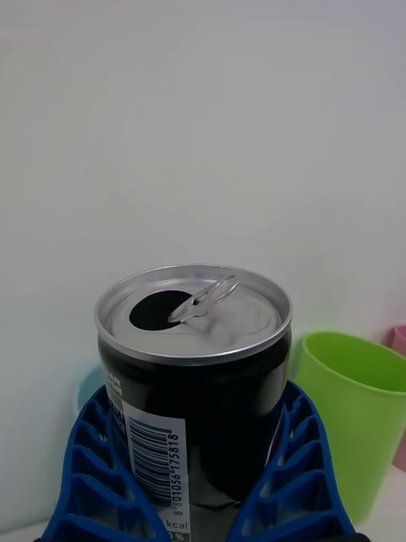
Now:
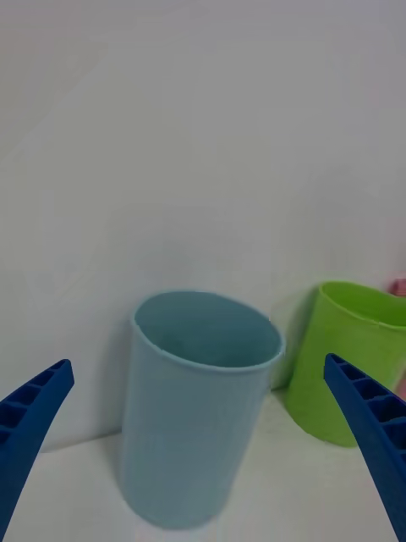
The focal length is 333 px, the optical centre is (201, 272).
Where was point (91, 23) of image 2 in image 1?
[30, 74]
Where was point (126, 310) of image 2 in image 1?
[79, 376]
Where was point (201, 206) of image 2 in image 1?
[164, 260]
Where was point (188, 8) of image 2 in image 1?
[141, 57]
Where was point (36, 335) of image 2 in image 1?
out of view
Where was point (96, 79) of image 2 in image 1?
[37, 131]
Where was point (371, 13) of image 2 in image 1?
[346, 58]
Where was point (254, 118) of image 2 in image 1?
[221, 166]
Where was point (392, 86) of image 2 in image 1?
[374, 130]
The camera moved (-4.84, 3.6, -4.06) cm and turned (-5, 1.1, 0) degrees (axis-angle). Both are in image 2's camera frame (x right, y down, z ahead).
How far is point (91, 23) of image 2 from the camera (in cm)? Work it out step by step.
Same point in image 1: (30, 74)
Lens distortion: small
Corrected for the turn = (30, 74) rotated by (5, -1.1, 0) degrees = (11, 30)
Parallax in x = 11 - 91 = -80 px
Pixels from centre = 11 - 201 = -190 px
Depth = (focal length · move right - pixels from centre · move ahead) / parallax = (333 · (-4.84) - (-190) · (-4.06)) / (-80) = (-1611.72 - 771.4) / (-80) = -2383.12 / (-80) = 29.8 cm
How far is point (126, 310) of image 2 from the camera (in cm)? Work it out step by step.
Same point in image 1: (79, 376)
Lens distortion: small
Corrected for the turn = (79, 376) rotated by (5, -1.1, 0) degrees = (75, 345)
Parallax in x = 75 - 126 = -51 px
Pixels from centre = 75 - 201 = -126 px
Depth = (focal length · move right - pixels from centre · move ahead) / parallax = (333 · (-4.84) - (-126) · (-4.06)) / (-51) = (-1611.72 - 511.56) / (-51) = -2123.28 / (-51) = 41.6 cm
